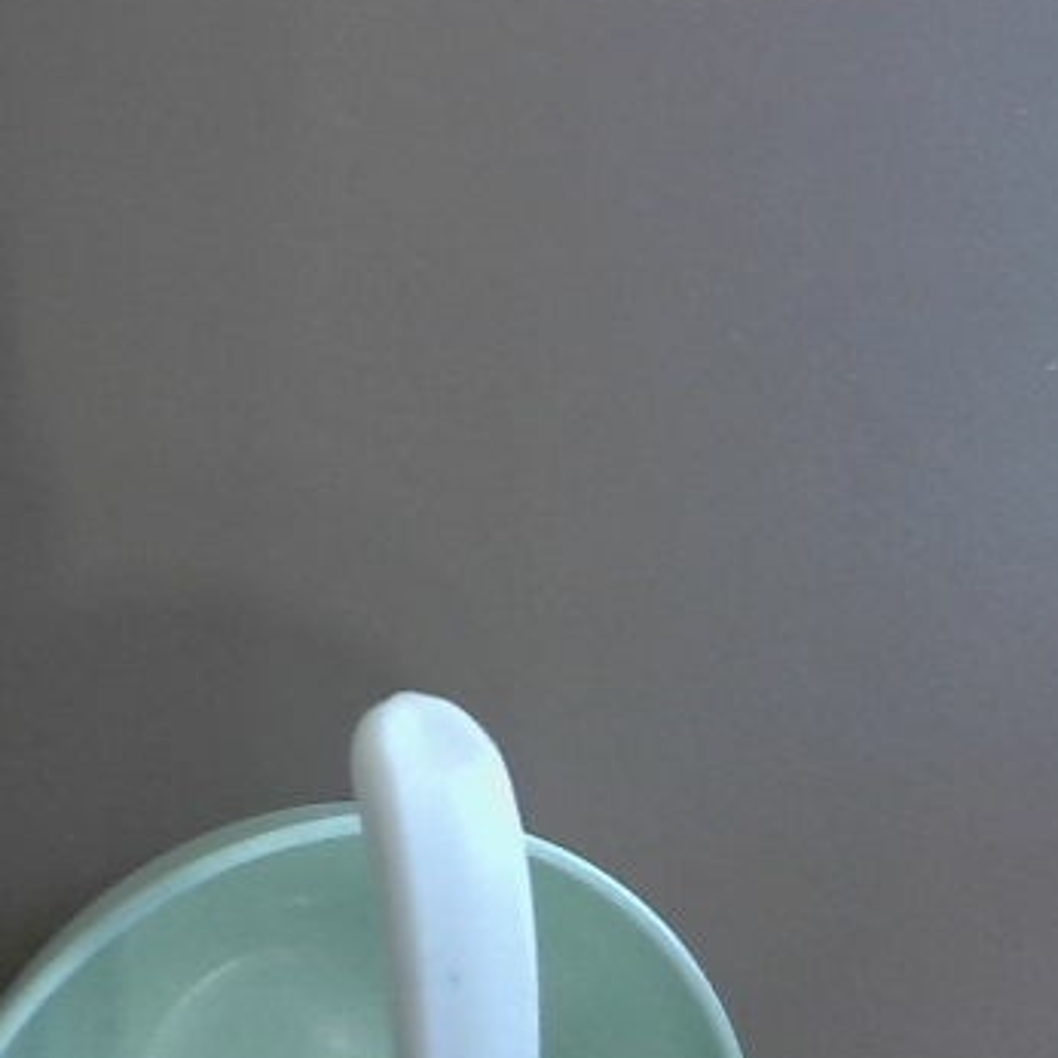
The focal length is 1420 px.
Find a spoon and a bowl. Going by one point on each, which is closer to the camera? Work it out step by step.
Spoon: pixel (438, 900), depth ≈ 14.0 cm
Bowl: pixel (215, 1022), depth ≈ 25.1 cm
Comparison: 14.0 < 25.1
Closer: spoon
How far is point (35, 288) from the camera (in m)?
0.248
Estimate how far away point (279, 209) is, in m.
0.259
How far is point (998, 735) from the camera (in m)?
0.301
